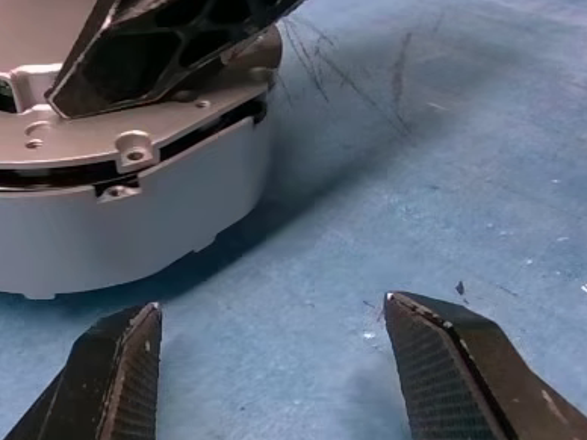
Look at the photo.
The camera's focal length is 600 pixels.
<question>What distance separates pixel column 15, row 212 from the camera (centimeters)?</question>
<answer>9.7 cm</answer>
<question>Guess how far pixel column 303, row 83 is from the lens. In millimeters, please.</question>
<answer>200 mm</answer>
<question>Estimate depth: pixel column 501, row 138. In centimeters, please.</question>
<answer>18.6 cm</answer>
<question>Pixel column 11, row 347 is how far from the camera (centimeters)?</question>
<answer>11.0 cm</answer>
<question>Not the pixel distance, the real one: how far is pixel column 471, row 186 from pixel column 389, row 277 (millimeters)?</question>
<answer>44 mm</answer>
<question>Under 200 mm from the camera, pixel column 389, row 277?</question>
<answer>yes</answer>
